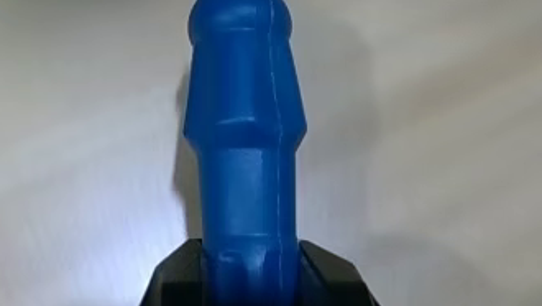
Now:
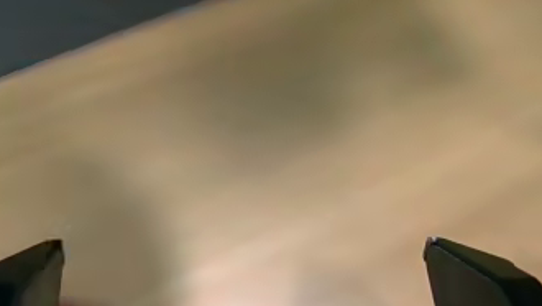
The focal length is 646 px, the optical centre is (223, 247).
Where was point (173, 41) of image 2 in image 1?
out of view
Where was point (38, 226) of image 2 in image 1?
out of view
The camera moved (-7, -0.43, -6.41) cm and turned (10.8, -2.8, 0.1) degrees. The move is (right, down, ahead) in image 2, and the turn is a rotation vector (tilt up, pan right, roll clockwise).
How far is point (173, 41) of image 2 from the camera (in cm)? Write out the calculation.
In image 1: out of view, so can't triangulate
Estimated depth ≈ 23.0 cm
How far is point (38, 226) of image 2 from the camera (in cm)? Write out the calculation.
In image 1: out of view, so can't triangulate
Estimated depth ≈ 20.6 cm
